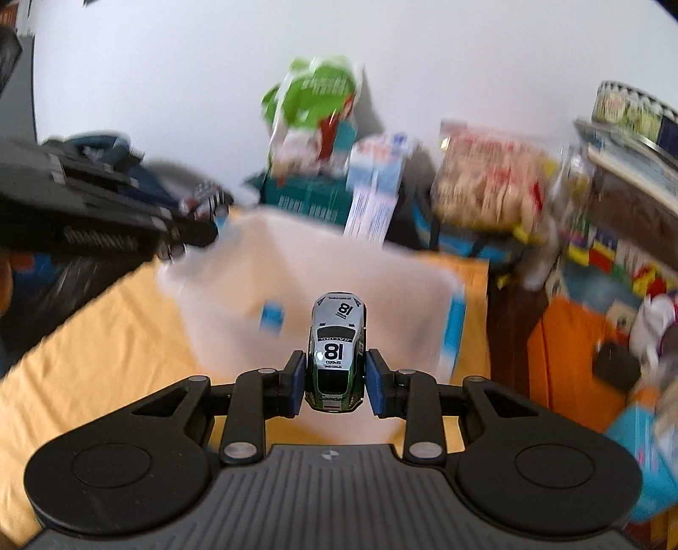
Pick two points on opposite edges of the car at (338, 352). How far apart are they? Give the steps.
True span ~ 2.2 cm
Opposite edges: (308, 351), (364, 353)
Span in pixels = sqrt((364 - 308)**2 + (353 - 351)**2) = 56 px
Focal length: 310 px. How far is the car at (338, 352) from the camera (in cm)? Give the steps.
Depth = focal length * true span / span in pixels = 310 * 2.2 / 56 = 12.2 cm
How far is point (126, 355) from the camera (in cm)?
32.4
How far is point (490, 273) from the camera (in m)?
0.434
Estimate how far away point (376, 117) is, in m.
0.574
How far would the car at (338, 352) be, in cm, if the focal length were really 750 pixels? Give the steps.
Depth = focal length * true span / span in pixels = 750 * 2.2 / 56 = 29.5 cm
